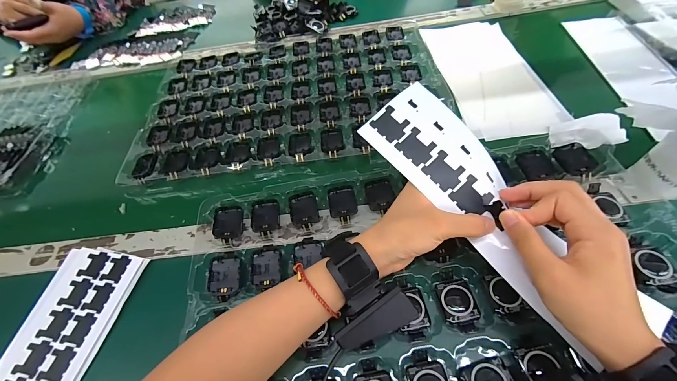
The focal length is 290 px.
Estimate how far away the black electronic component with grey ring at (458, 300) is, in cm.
27.9
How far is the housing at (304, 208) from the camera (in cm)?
34.7
